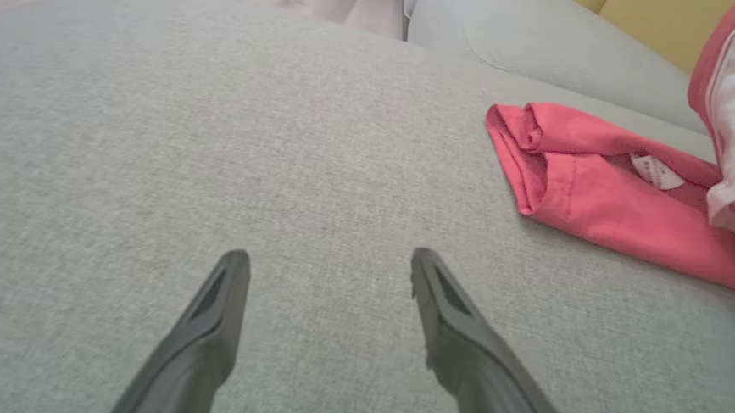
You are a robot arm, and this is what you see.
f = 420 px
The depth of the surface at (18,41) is 24.3 centimeters.
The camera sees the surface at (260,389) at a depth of 13.2 centimeters.
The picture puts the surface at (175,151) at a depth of 19.4 centimeters.
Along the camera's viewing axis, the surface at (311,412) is 13.2 centimeters out.
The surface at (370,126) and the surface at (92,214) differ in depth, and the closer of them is the surface at (92,214).
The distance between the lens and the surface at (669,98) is 69.4 centimeters.
